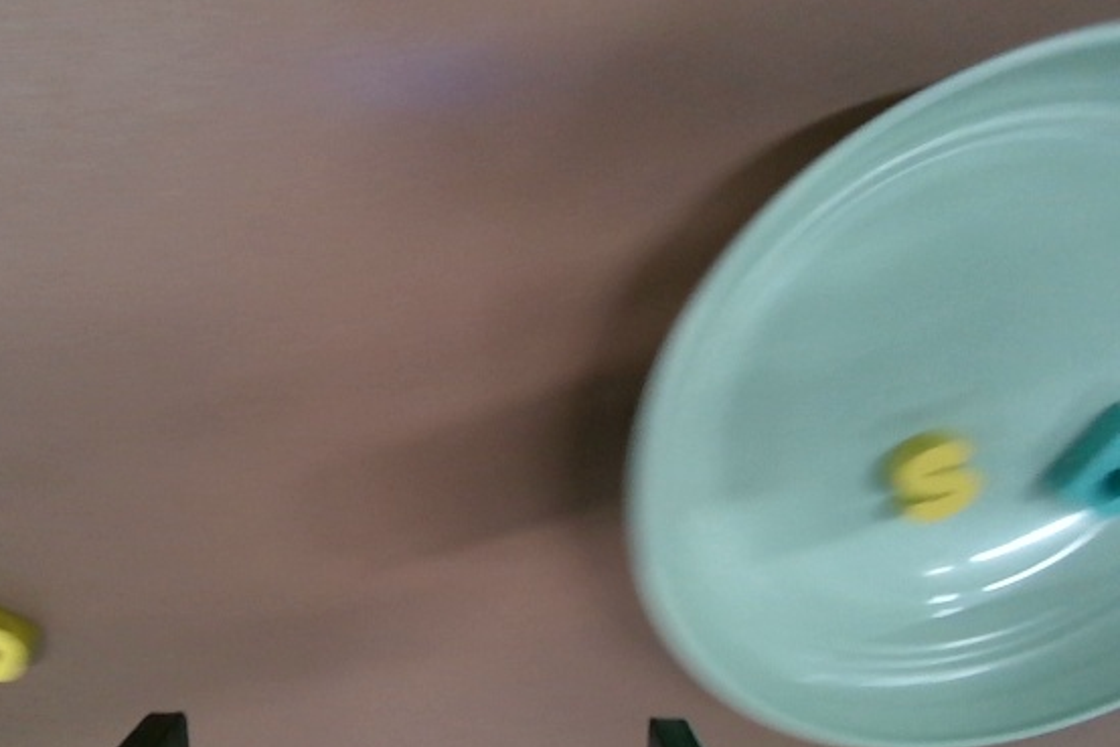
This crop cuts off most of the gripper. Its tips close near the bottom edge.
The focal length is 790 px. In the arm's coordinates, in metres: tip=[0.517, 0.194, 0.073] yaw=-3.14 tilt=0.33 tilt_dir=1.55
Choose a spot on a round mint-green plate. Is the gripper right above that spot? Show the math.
Round mint-green plate: pixel (924, 286)
Where the gripper would land: (439, 537)
Offset right in the picture ≈ 0.124 m
Offset up in the picture ≈ 0.077 m
Picture right, in the arm's axes = (cos(yaw), sin(yaw)) = (cos(-3.14), sin(-3.14)) = (-1.000, -0.002)
Picture up, in the arm's axes = (-sin(yaw), cos(yaw)) = (0.002, -1.000)
Move = offset right × picture right + offset up × picture up = 0.124 × (-1.000, -0.002) + 0.077 × (0.002, -1.000) = (-0.124, -0.077) m
Target = tip + move = (0.517, 0.194) + (-0.124, -0.077) = (0.393, 0.117) m
Distance to move = √((-0.124)² + (-0.077)²) = 0.146 m
Lined up (within 0.02 m)? 0.146 ≥ 0.02, so no
